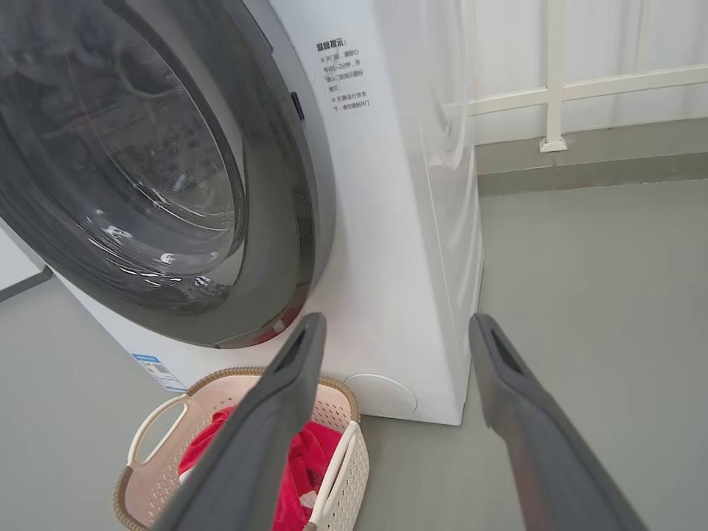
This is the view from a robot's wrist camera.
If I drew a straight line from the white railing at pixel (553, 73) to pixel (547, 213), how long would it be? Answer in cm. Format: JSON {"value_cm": 39.5}
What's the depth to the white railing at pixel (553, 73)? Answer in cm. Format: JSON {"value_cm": 100.2}
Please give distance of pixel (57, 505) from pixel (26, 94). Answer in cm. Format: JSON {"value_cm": 68.1}
